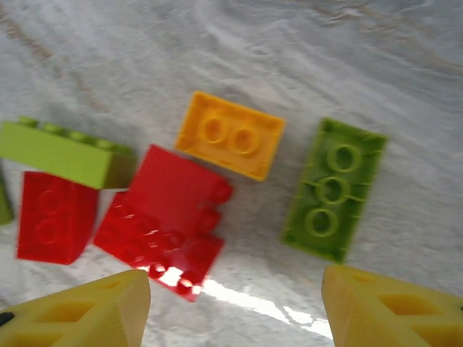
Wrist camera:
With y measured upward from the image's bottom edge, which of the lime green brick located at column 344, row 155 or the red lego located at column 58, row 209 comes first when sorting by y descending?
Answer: the lime green brick
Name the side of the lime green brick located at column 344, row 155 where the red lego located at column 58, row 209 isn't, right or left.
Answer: right
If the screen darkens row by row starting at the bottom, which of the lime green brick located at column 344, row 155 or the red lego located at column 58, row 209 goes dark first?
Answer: the red lego
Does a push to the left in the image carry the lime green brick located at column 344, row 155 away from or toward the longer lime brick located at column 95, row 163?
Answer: toward
